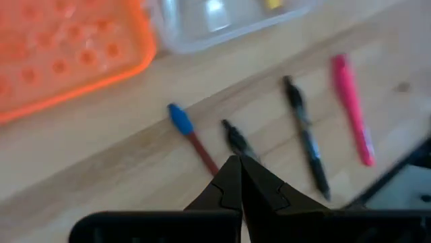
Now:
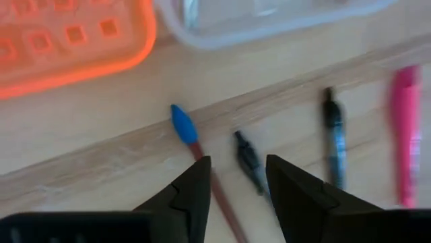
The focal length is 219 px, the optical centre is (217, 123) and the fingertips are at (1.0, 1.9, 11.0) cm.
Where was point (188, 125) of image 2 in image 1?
[185, 120]
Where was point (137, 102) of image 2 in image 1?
[141, 106]
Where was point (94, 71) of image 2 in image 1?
[104, 85]
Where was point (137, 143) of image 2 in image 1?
[145, 141]
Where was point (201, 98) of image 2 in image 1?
[191, 97]
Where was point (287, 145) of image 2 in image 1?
[265, 127]
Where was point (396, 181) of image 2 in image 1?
[355, 142]
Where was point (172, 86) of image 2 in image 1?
[168, 89]
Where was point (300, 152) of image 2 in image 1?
[277, 131]
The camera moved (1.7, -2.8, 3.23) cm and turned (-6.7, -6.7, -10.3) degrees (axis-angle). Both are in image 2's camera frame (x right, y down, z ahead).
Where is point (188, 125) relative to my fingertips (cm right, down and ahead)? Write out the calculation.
Same point in image 1: (185, 120)
Lens distortion: small
Without the rotation = (185, 120) rotated by (6.7, 6.7, 10.3) degrees = (214, 91)
Disparity in y = 91 − 125 = -34 px
Pixels from centre = 91 − 123 = -32 px
Depth = (focal length × move down − pixels from centre × move ahead) / disparity = (219 × (-2.8) − (-32) × 3.23) / (-34) = (-613.2 − (-103.36)) / (-34) = -509.84 / (-34) = 15.0 cm
Right of the camera = (x − centre x) × depth / focal length = (188 − 217) × 15.0 / 219 = -2.0 cm
Down from the camera = (y − centre y) × depth / focal length = (125 − 123) × 15.0 / 219 = 0.1 cm
From the fingertips = (right, down, depth) − fingertips = (-2.0, 0.1, 15.0) − (1.0, 1.9, 11.0) = (-3.0, -1.8, 4.0) cm
Between the fingers? no
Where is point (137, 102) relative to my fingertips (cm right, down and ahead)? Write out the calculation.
Same point in image 1: (141, 106)
Lens distortion: small
Without the rotation = (141, 106) rotated by (6.7, 6.7, 10.3) degrees = (174, 70)
Disparity in x = 174 − 137 = 37 px
Pixels from centre = 174 − 217 = -43 px
Depth = (focal length × move right − pixels from centre × move ahead) / disparity = (219 × 1.7 − (-43) × 3.23) / 37 = (372.3 − (-138.89)) / 37 = 511.19 / 37 = 13.8 cm
Right of the camera = (x − centre x) × depth / focal length = (137 − 217) × 13.8 / 219 = -5.0 cm
Down from the camera = (y − centre y) × depth / focal length = (102 − 123) × 13.8 / 219 = -1.3 cm
From the fingertips = (right, down, depth) − fingertips = (-5.0, -1.3, 13.8) − (1.0, 1.9, 11.0) = (-6.0, -3.2, 2.8) cm
Between the fingers? no
